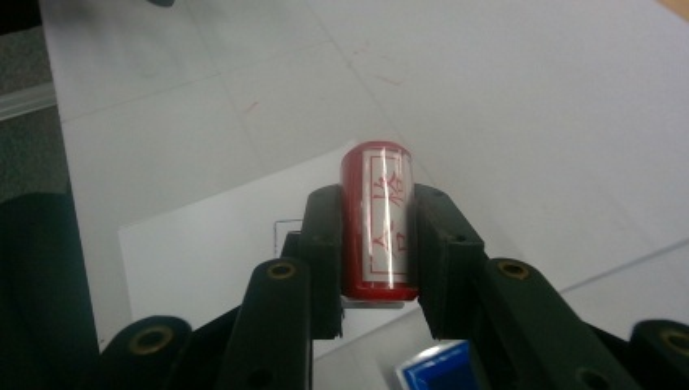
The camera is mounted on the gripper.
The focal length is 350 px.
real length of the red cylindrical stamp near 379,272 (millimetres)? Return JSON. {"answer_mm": 41}
